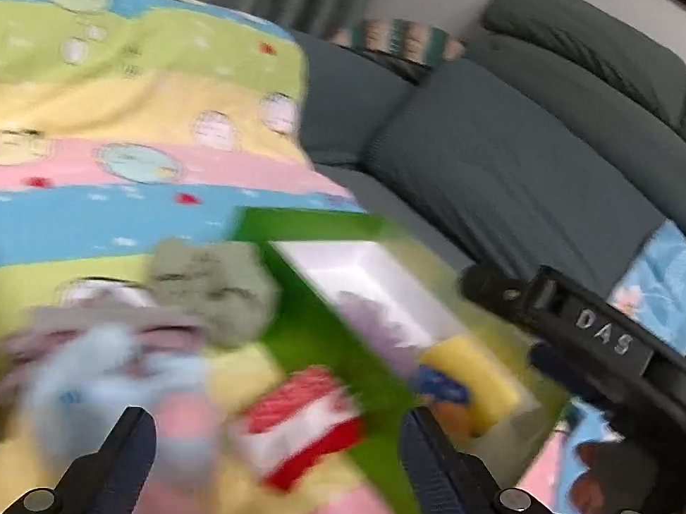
Q1. From the viewpoint of someone standing in front of the camera but facing toward the lens, on which side, left or right, does the red-and-white sock seen at 304,430 sit relative to the pale blue plush?
A1. left

Q2. Asked to hand over the right-hand one of the two as seen in the picture, which would you give, the pale blue plush or the red-and-white sock seen at 304,430?
A2. the red-and-white sock

Q3. Would cropping away the right half of the photo leave the grey-green cloth seen at 213,281 in it?
A3. yes

Q4. If you faced the camera, which of your ears, right or left, would be nearer to the grey-green cloth seen at 213,281?
A4. right

